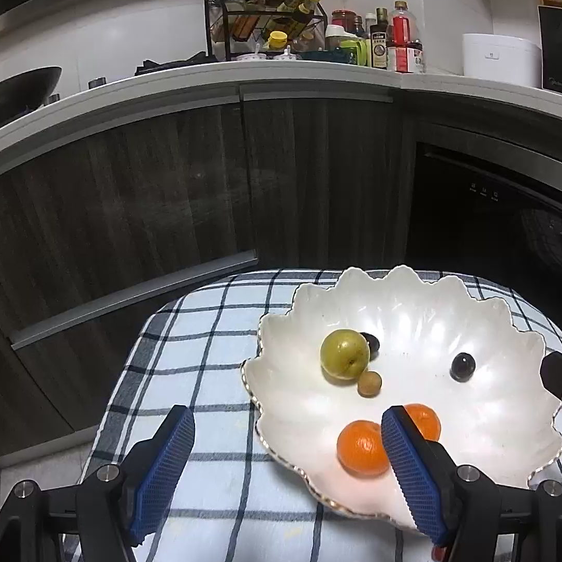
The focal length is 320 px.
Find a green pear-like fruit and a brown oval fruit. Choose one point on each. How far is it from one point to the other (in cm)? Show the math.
Green pear-like fruit: pixel (344, 350), depth ≈ 28.6 cm
Brown oval fruit: pixel (370, 383), depth ≈ 28.2 cm
Difference across the image ≈ 3.8 cm
Depth difference = 28.6 − 28.2 = 0.4 cm
Total distance = √(difference across the image² + depth difference²) = √(3.8² + 0.4²) = 3.8 cm
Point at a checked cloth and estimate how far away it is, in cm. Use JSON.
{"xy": [243, 542], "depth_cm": 19.8}
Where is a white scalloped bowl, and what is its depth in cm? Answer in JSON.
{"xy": [497, 418], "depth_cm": 24.9}
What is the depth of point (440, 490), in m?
0.068
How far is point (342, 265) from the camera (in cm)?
79.5
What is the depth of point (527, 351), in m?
0.252
